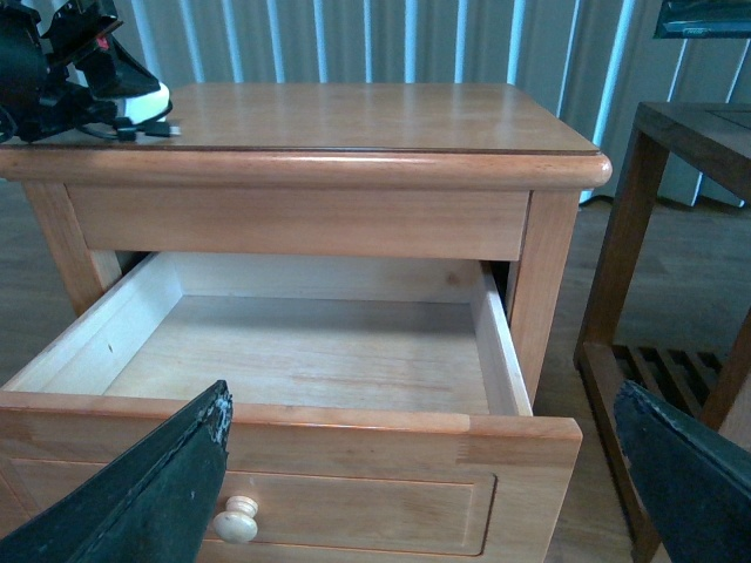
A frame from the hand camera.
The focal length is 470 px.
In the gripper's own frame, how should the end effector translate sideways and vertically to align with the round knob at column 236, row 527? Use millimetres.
You'd move 87 millimetres left and 178 millimetres down.
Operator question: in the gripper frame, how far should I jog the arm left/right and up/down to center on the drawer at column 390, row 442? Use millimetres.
It's 1 millimetre left and 124 millimetres down in the gripper's frame.
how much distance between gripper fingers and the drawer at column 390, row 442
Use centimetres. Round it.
Around 16 centimetres to the drawer at column 390, row 442.
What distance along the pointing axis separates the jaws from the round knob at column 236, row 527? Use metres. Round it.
I'd say 0.08 metres.
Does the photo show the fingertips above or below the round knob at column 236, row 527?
In the photo, the fingertips are above the round knob at column 236, row 527.
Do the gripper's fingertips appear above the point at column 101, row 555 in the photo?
Yes.
